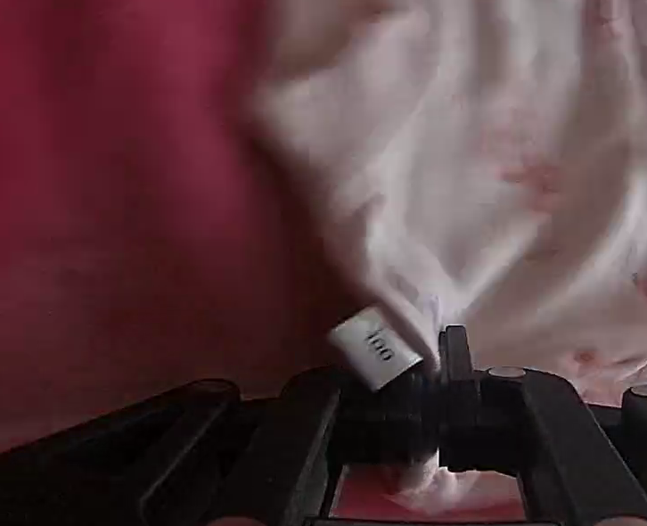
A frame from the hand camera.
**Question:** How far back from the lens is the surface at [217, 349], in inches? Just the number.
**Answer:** 4.3

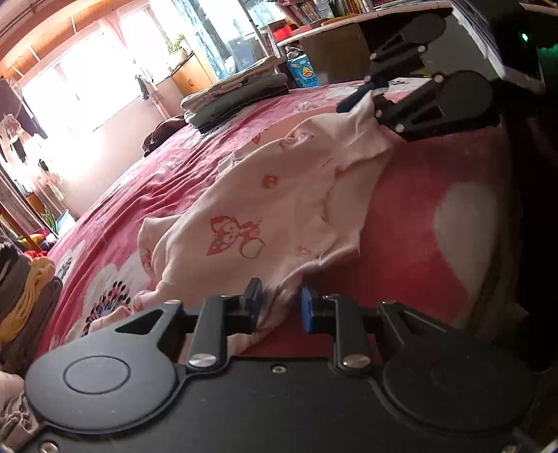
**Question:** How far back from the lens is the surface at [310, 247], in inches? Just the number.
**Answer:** 7.0

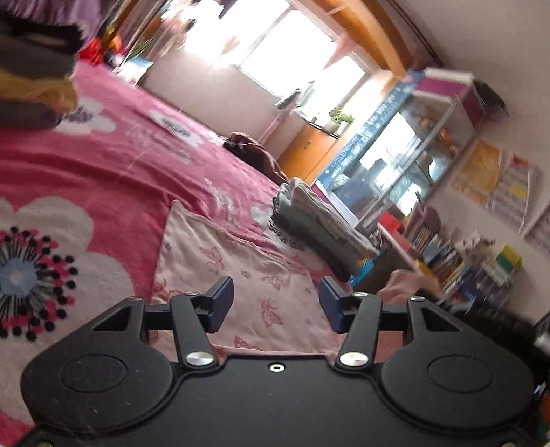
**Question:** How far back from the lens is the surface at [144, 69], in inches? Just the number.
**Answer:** 87.4

